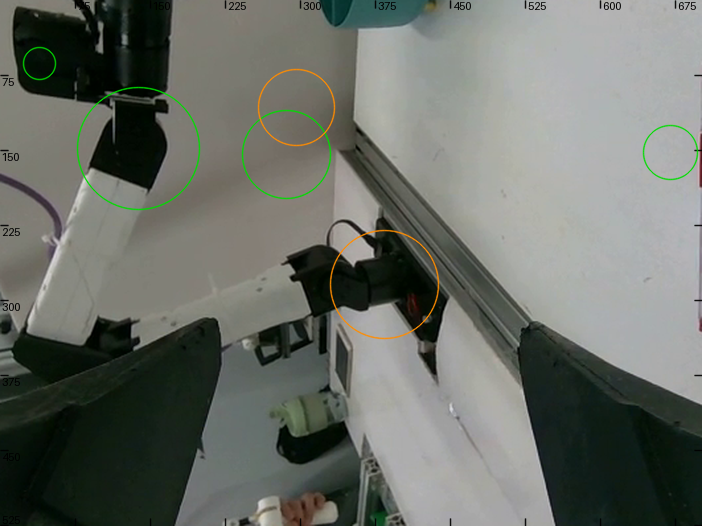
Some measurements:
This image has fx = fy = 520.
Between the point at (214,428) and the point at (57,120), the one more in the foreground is the point at (57,120).
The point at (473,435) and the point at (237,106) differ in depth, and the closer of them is the point at (473,435).
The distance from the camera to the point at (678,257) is 29.7 cm.
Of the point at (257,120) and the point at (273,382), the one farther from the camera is the point at (273,382).
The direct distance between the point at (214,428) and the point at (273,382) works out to 37.1 cm.
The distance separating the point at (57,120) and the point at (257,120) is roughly 26.5 cm.
